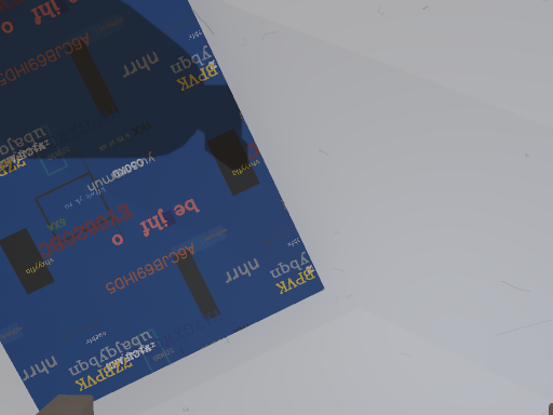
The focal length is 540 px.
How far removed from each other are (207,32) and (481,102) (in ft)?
0.484

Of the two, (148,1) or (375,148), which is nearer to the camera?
(148,1)

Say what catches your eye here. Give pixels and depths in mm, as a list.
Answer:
- book [129,198]: 263 mm

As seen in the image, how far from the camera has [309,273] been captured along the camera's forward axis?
0.272m

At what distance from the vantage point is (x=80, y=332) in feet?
0.877

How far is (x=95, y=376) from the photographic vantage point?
270 millimetres

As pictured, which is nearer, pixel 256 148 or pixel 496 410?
pixel 256 148

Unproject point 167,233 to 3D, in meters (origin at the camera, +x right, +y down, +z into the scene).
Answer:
(-0.053, 0.013, 0.266)

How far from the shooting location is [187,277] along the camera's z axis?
0.268 m

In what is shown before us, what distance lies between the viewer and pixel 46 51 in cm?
25.4

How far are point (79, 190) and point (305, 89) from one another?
12.4 cm

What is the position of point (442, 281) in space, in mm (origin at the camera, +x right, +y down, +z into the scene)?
(90, 40, 295)

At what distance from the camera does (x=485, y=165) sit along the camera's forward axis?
29.0cm

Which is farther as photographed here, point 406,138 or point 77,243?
point 406,138

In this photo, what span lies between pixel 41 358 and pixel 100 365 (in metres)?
0.029

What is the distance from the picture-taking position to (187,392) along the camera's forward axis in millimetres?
291

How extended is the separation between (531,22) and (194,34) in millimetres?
176

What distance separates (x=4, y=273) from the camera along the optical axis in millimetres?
262
